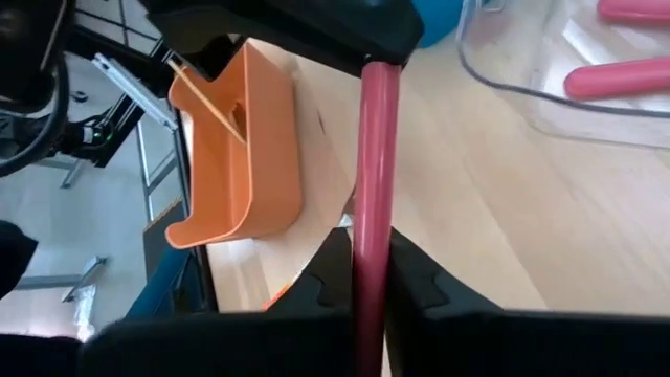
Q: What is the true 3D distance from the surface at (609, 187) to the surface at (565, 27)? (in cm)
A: Approximately 11.0 cm.
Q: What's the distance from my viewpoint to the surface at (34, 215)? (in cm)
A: Approximately 281.5 cm.
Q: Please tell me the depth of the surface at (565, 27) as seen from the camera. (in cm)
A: Approximately 22.5 cm.
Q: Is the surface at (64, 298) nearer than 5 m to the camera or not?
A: Yes.
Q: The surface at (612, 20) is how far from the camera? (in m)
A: Approximately 0.209 m.
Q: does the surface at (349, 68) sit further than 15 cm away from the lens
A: No.
